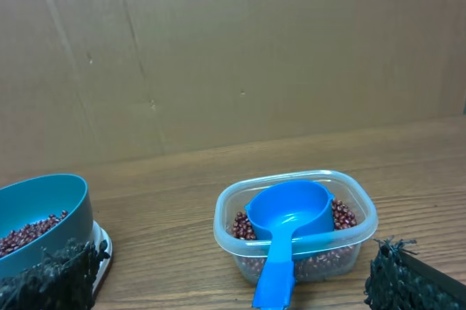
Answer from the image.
how far sideways is the deep round blue bowl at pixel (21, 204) from the tool tip
Reply in plain English.

284 millimetres left.

In gripper-forward terms, how far away is the blue scoop from the tips? Reply in plain English.

Roughly 209 millimetres.

What's the left-right separation from the fingertips to the blue scoop? Reply in plain English.

Close to 60 millimetres right.

